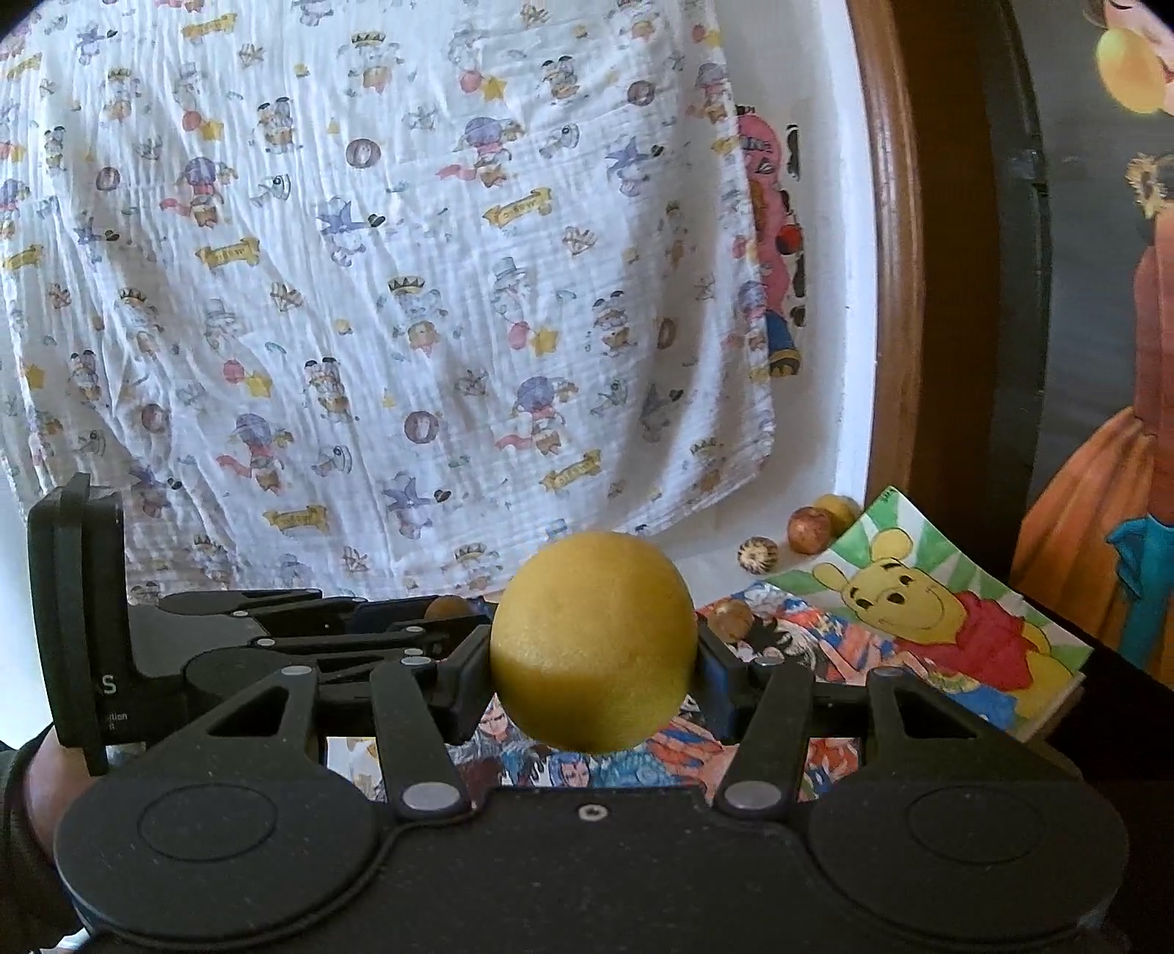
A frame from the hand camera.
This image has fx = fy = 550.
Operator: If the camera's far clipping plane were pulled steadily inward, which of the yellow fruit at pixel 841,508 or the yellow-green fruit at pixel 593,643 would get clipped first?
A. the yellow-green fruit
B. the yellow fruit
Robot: B. the yellow fruit
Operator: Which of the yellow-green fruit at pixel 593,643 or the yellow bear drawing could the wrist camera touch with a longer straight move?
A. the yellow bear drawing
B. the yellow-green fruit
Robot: A. the yellow bear drawing
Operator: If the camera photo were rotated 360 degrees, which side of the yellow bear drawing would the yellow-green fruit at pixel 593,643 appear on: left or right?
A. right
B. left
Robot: B. left
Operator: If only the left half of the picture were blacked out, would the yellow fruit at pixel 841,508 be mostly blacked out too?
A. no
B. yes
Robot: A. no
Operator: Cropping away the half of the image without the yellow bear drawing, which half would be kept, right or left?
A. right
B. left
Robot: A. right
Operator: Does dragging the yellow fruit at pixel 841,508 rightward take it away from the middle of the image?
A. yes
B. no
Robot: A. yes
